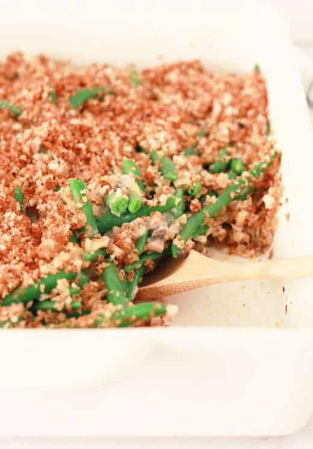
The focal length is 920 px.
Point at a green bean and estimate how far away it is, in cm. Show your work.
Location: (219, 203)
Endpoints: (171, 246), (275, 153)
Apparent size = √((275 - 171)² + (246 - 153)²) = 140 px
Real size ≈ 8.0 cm
Distance from the camera = focal length × real size / apparent size = 920 × 8.0 / 140 = 52.6 cm
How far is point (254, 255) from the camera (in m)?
0.547
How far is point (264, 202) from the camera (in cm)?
54.5
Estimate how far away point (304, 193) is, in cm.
49.9
